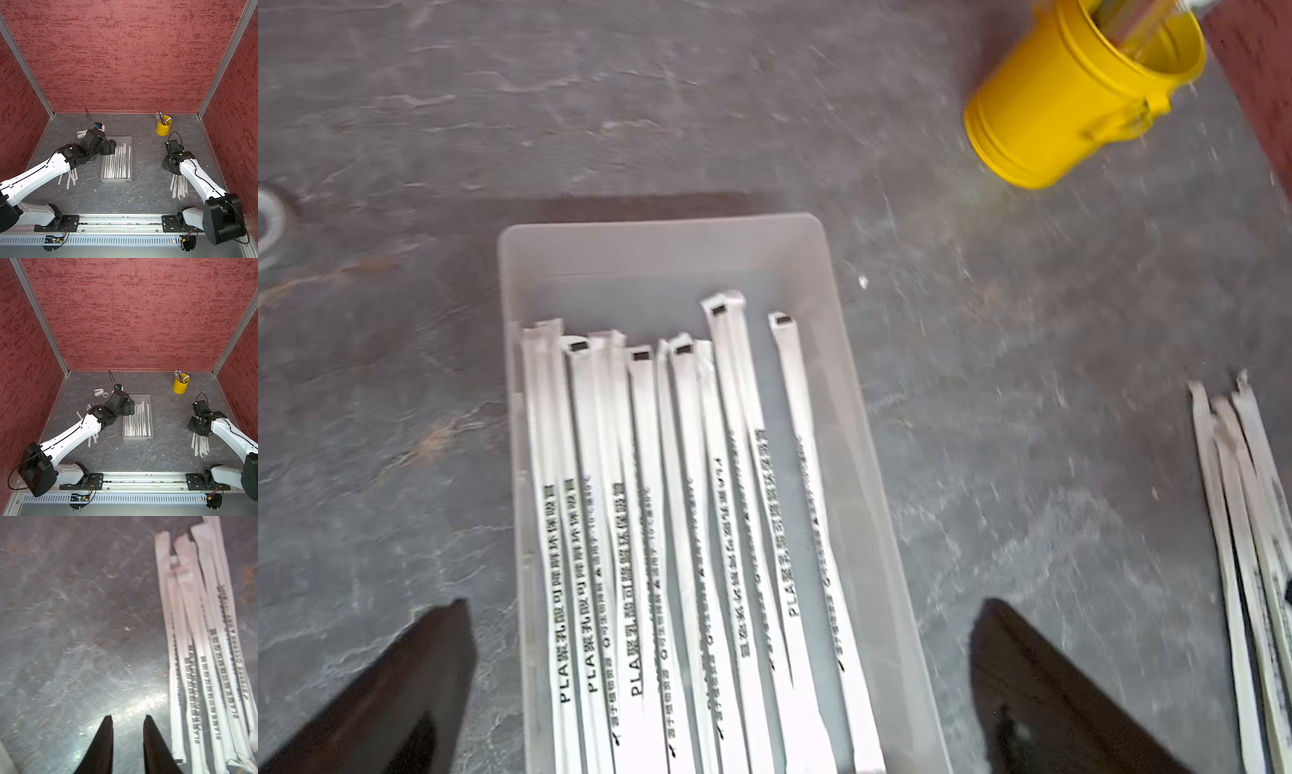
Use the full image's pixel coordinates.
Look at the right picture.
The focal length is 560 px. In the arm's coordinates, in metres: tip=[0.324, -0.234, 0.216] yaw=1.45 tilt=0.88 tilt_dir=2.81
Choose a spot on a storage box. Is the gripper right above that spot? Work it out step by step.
Storage box: pixel (666, 259)
Going straight down, the gripper lands at: (618, 580)
Error right in the image ≈ 0.018 m
Error up in the image ≈ 0.162 m
Image right, in the arm's axes = (cos(yaw), sin(yaw)) = (cos(1.45), sin(1.45)) = (0.121, 0.993)
Image up, in the arm's axes = (-sin(yaw), cos(yaw)) = (-0.993, 0.121)
Move = error right × image right + error up × image up = 0.018 × (0.121, 0.993) + 0.162 × (-0.993, 0.121) = (-0.159, 0.037) m
New position = tip + move = (0.324, -0.234) + (-0.159, 0.037) = (0.165, -0.197) m
Length of the move = √((-0.159)² + 0.037²) = 0.163 m
Lined up (within 0.02 m)? 0.163 ≥ 0.02, so no
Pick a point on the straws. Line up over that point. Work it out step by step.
Straws: pixel (676, 508)
Going straight down, the gripper lands at: (618, 580)
Error right in the image ≈ 0.029 m
Error up in the image ≈ 0.031 m
Image right, in the arm's axes = (cos(yaw), sin(yaw)) = (cos(1.45), sin(1.45)) = (0.121, 0.993)
Image up, in the arm's axes = (-sin(yaw), cos(yaw)) = (-0.993, 0.121)
Move = error right × image right + error up × image up = 0.029 × (0.121, 0.993) + 0.031 × (-0.993, 0.121) = (-0.027, 0.033) m
New position = tip + move = (0.324, -0.234) + (-0.027, 0.033) = (0.297, -0.201) m
Length of the move = √((-0.027)² + 0.033²) = 0.043 m
Lined up to begin with (within 0.02 m)? 0.043 ≥ 0.02, so no
